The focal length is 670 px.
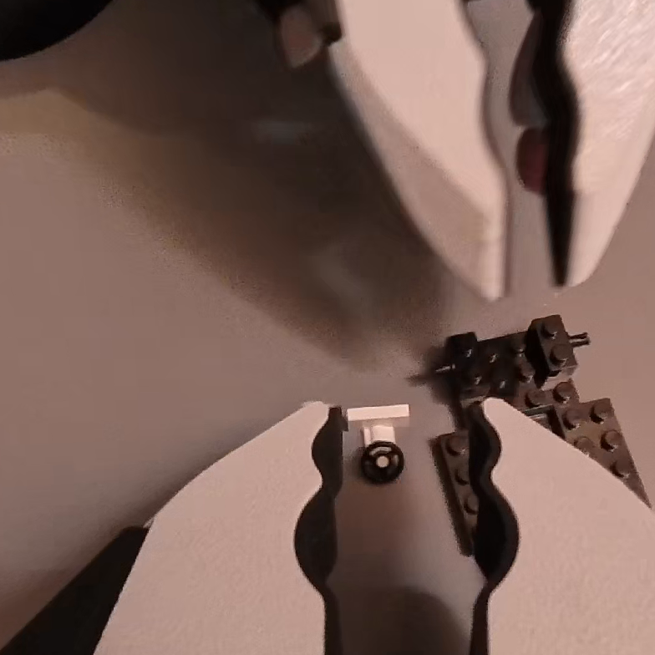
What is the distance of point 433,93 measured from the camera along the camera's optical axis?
13.1 cm

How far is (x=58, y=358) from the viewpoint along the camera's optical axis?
19.3cm

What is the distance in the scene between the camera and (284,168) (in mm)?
223

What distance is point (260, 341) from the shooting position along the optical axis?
193 mm

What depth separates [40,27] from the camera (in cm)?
24.6

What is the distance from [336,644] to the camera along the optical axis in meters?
0.072

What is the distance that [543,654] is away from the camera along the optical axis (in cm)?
6.7

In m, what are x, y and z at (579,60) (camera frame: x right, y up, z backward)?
(0.048, 0.048, -0.132)

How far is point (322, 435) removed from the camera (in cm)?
11.5

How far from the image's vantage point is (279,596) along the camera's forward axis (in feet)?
0.260
